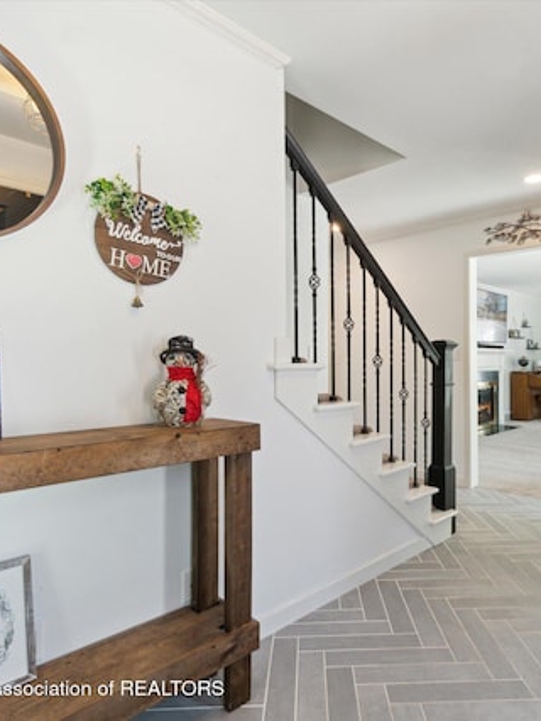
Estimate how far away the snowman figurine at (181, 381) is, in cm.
154.6
